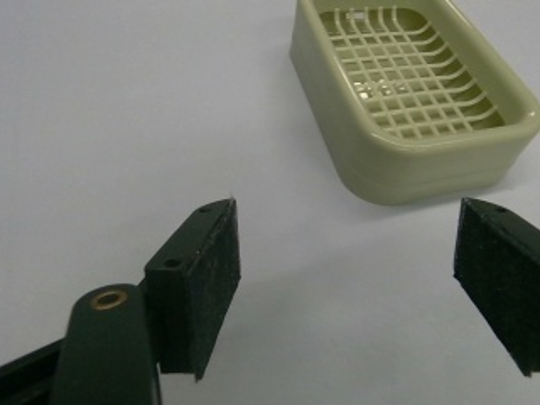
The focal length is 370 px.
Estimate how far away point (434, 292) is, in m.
0.137
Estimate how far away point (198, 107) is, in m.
0.175
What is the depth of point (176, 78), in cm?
18.5
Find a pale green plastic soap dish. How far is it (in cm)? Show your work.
Location: (427, 112)
Opposite edges: (309, 102), (537, 102)
Apparent span = 537 - 309 = 228 px
Actual span ≈ 10.0 cm
Distance = focal length × actual span / apparent span = 370 × 10.0 / 228 = 16.2 cm
